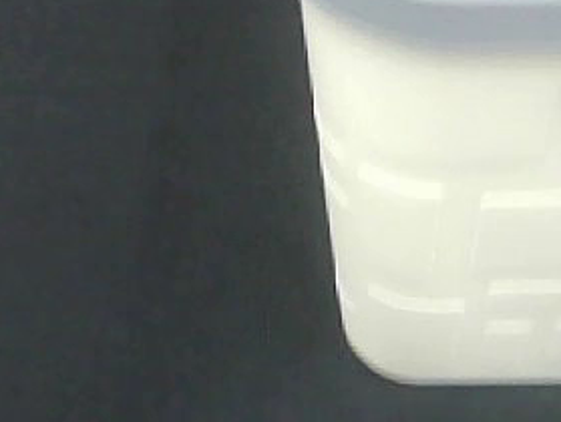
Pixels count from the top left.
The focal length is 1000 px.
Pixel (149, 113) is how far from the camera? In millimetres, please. 476 millimetres
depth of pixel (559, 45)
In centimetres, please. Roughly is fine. 23 centimetres
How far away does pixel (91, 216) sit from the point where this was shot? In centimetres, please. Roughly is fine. 44 centimetres
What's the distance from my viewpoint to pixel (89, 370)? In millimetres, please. 387 millimetres
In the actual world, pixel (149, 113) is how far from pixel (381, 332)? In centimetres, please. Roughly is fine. 18 centimetres
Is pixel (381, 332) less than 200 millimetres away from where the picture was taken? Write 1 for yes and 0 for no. 0
